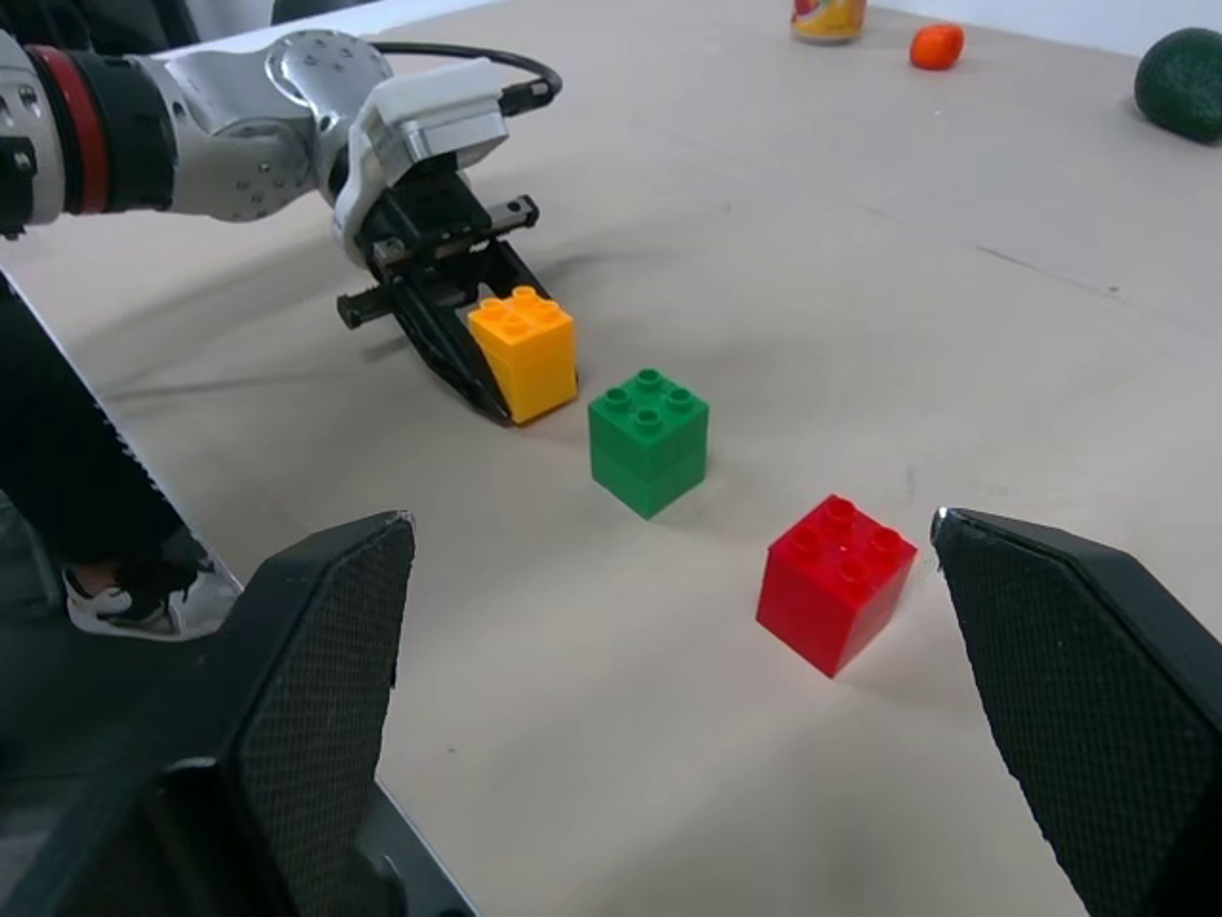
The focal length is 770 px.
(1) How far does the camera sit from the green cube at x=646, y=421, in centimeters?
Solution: about 25.0 centimeters
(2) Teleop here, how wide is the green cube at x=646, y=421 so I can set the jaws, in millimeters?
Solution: about 49 millimeters
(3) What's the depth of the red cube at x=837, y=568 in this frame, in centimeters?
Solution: about 20.4 centimeters
